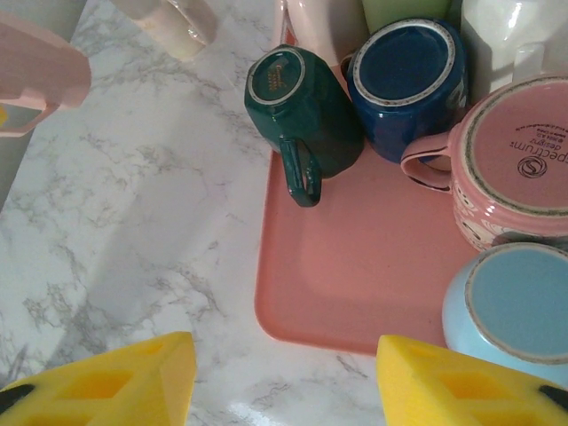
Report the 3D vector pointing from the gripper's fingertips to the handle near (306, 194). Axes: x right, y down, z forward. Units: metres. (0.019, -0.054, 0.207)
